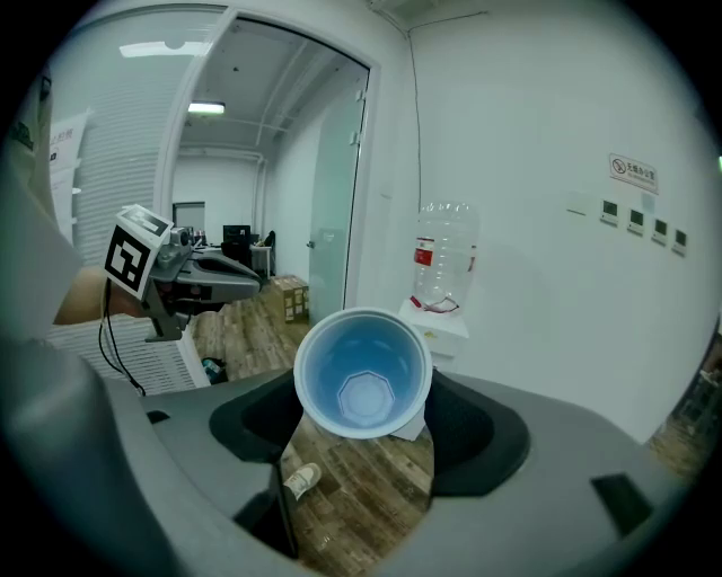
the point at (290,203) z-depth	242 centimeters
camera depth of the point at (279,218)	295 centimeters
farthest of the point at (251,218) and the point at (329,249)	the point at (251,218)
the point at (289,253) depth estimate	266 centimeters
